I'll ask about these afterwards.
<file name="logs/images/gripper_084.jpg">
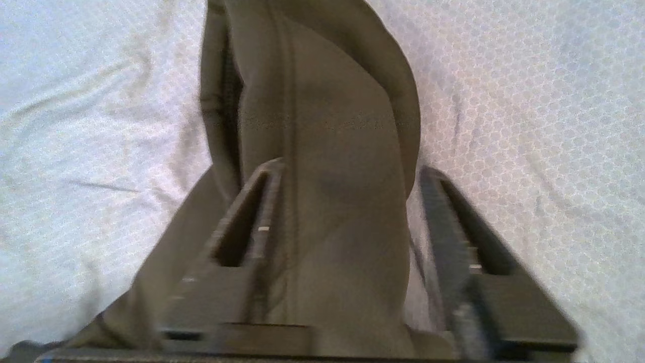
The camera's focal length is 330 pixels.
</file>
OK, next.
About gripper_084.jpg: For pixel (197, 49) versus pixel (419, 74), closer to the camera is pixel (419, 74).
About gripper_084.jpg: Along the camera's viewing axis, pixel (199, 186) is 29.4cm out.
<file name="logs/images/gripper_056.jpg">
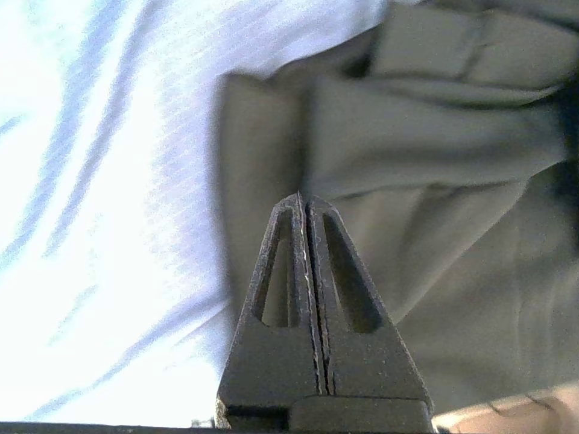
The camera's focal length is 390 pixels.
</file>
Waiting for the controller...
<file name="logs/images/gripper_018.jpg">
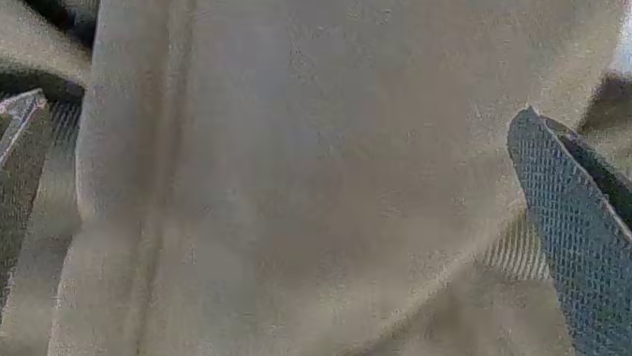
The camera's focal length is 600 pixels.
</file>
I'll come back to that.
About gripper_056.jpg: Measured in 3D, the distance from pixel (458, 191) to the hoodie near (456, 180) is 1.0cm.
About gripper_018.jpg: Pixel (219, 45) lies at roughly 14.5cm from the camera.
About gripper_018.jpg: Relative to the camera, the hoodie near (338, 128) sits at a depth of 15.5cm.
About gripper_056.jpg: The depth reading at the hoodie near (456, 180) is 24.0cm.
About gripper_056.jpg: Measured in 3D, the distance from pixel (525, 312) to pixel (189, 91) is 28.7cm.
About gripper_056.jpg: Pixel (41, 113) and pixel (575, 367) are 42.2cm apart.
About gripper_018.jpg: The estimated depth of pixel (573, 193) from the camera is 10.4cm.
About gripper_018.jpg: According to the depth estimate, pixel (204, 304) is 15.8cm from the camera.
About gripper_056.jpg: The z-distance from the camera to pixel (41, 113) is 20.9cm.
